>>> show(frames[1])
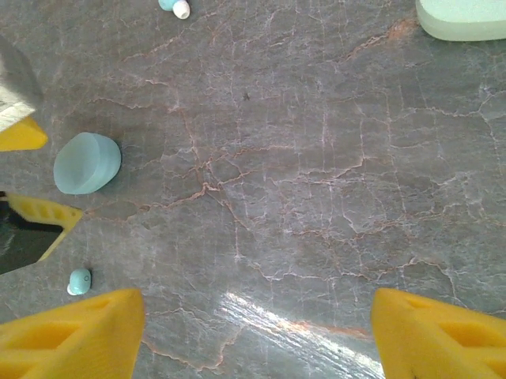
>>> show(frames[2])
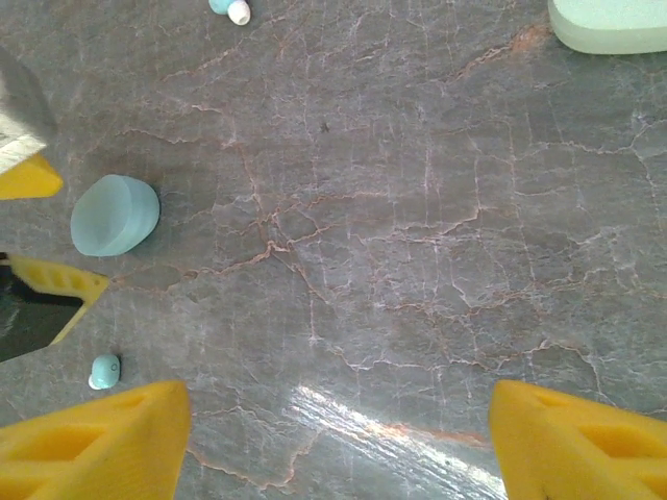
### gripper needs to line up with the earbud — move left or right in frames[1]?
left

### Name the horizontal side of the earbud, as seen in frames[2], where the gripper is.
right

